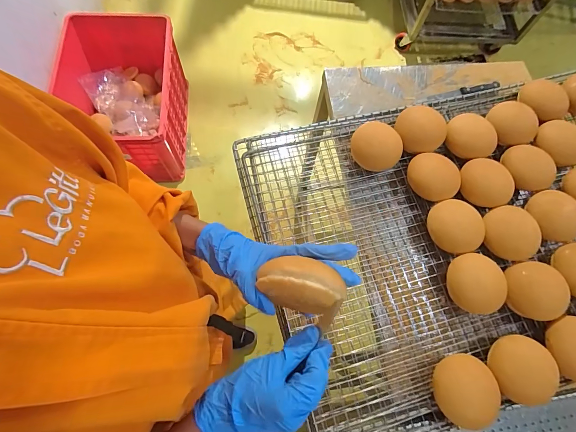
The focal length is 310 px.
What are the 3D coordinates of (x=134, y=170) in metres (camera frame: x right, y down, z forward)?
(-0.218, -0.065, 0.443)

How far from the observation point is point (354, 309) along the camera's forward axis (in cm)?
53.7

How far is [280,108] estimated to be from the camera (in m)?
1.697

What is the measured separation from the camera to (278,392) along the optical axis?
0.916 feet

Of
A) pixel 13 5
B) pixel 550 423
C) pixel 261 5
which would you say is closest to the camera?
pixel 550 423

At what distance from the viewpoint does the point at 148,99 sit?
1502mm

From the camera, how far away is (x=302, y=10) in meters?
2.047

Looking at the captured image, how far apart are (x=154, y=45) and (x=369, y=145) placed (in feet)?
4.309

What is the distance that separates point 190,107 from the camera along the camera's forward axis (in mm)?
1700

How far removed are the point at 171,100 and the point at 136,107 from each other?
27.8cm

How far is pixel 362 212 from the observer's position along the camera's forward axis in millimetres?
597

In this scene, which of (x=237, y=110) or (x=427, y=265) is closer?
(x=427, y=265)

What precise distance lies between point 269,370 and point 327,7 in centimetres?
229.4

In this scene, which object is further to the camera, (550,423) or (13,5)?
(13,5)

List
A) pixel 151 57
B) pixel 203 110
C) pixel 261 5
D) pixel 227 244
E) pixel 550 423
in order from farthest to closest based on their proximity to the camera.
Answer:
pixel 261 5, pixel 203 110, pixel 151 57, pixel 550 423, pixel 227 244

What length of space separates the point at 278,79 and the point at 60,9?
1008 millimetres

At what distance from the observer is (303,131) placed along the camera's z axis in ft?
2.106

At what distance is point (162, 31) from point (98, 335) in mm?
1537

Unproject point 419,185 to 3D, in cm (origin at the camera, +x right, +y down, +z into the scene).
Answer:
(24.5, -5.6, 58.1)

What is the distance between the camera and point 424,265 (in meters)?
0.568

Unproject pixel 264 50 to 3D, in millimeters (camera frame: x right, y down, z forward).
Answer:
(-136, -953, 1800)

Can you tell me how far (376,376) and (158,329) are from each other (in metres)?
0.407

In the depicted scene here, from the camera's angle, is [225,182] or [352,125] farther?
[225,182]
